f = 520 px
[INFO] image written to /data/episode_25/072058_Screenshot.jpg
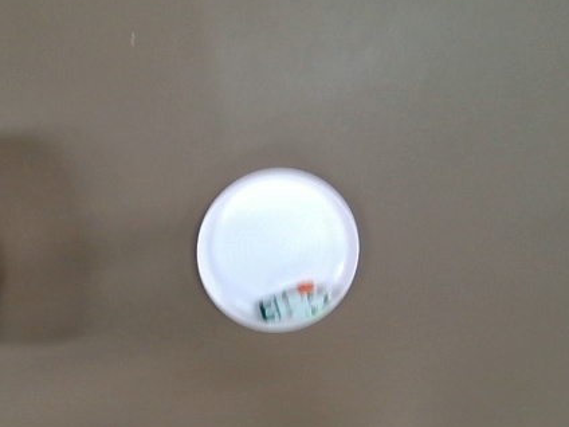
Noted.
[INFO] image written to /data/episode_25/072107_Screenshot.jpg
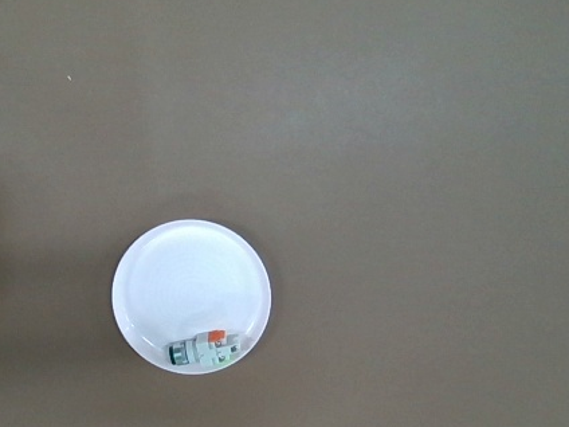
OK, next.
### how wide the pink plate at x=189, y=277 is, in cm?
18.3

